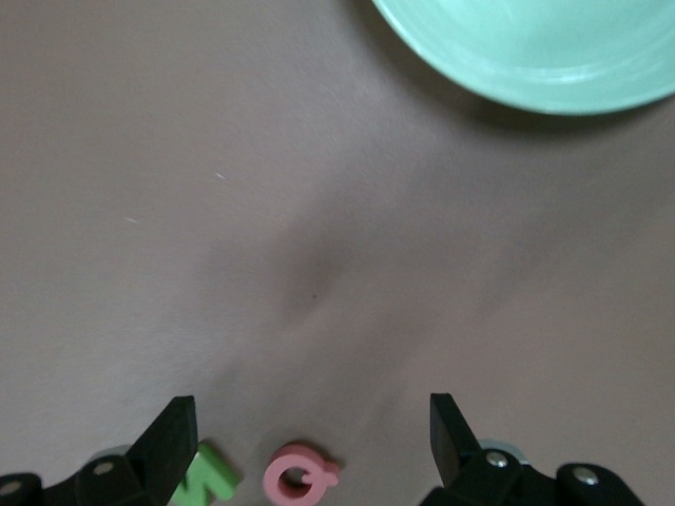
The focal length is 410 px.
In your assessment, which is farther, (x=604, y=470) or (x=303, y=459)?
(x=303, y=459)

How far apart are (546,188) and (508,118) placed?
3.8cm

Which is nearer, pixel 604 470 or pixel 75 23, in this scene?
pixel 604 470

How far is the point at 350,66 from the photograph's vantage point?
0.611 feet

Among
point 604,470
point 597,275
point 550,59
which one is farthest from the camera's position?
point 597,275

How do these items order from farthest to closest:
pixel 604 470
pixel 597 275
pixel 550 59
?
pixel 597 275 → pixel 550 59 → pixel 604 470

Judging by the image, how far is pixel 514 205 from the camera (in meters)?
0.20

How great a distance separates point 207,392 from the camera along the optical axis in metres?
0.21

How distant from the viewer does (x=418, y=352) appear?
0.21 meters

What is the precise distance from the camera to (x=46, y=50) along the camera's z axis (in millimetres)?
188

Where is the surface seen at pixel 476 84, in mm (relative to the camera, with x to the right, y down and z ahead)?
(55, -68, 163)

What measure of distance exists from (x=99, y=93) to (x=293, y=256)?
0.391ft

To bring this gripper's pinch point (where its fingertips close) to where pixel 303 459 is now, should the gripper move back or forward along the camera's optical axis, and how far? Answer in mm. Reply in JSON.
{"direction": "forward", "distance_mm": 45}

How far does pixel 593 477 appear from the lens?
9.4 centimetres

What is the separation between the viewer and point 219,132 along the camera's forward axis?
0.19m

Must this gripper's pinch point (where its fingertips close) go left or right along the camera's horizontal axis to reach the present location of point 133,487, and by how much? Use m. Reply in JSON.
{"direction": "left", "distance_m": 0.037}

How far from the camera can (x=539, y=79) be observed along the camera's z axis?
177mm

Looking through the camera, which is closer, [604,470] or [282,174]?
[604,470]

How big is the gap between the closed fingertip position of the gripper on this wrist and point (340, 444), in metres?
0.07

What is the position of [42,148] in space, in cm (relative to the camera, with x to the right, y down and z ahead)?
(-14.2, -5.1, 19.4)

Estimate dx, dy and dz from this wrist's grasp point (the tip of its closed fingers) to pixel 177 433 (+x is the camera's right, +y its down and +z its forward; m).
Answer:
(-0.042, -0.002, -0.033)

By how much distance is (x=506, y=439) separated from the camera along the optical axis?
214 mm

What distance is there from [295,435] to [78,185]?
6.57 inches

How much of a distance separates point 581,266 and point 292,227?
143mm

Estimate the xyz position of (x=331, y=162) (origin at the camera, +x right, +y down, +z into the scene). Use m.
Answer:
(-0.004, -0.043, 0.193)

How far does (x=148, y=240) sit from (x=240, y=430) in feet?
0.36

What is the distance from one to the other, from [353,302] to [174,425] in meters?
0.10
